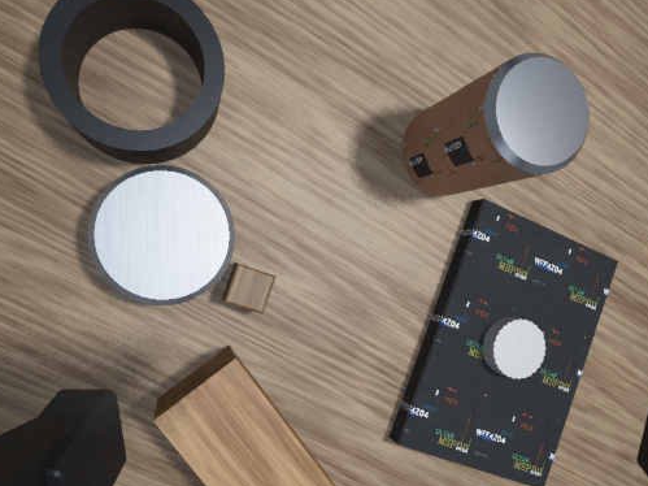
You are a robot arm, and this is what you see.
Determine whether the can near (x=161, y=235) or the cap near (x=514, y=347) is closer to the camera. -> The can is closer.
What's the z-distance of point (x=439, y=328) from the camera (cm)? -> Maybe 38.7 centimetres.
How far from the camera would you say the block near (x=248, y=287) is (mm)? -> About 344 millimetres from the camera.
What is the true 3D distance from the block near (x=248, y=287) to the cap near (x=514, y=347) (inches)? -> Just about 7.8 inches.
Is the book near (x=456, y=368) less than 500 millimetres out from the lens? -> Yes
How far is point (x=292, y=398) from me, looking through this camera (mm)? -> 376 millimetres.
